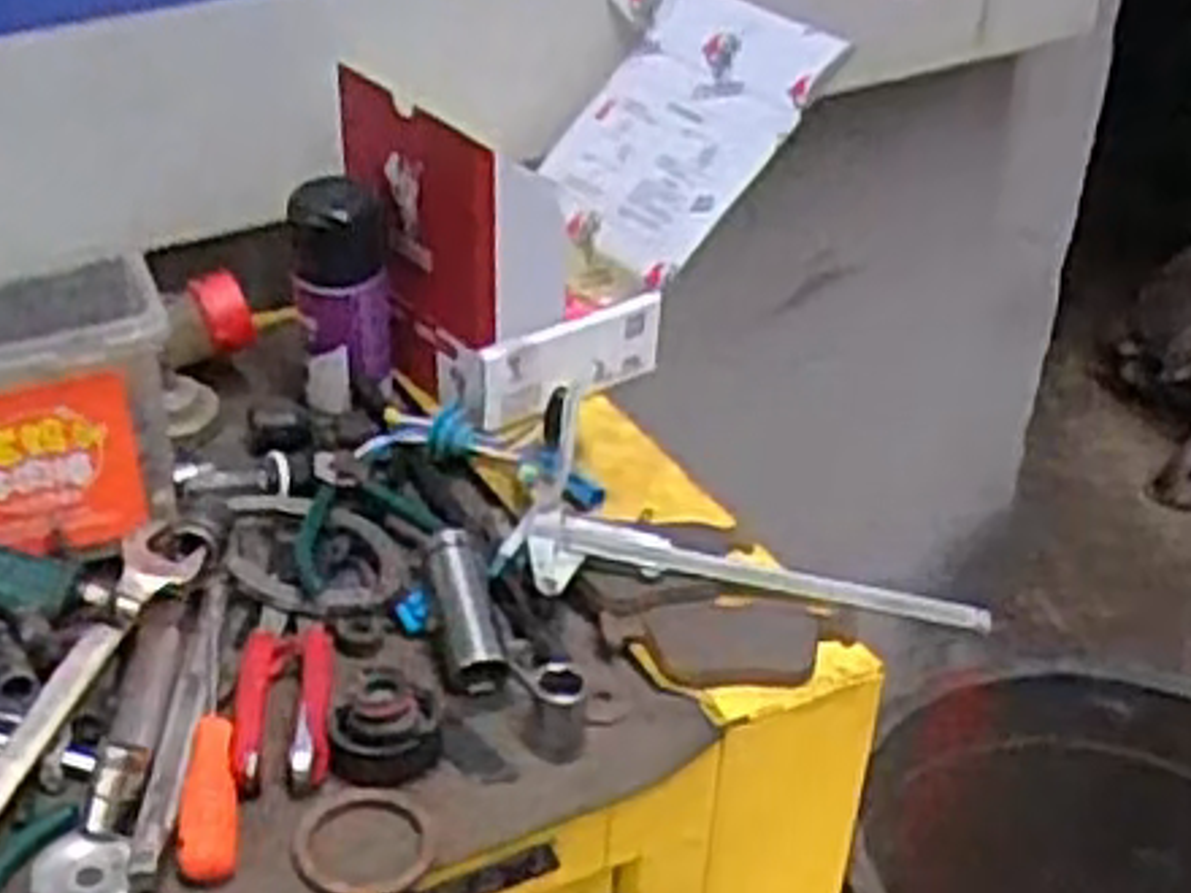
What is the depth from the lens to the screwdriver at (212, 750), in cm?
72.8
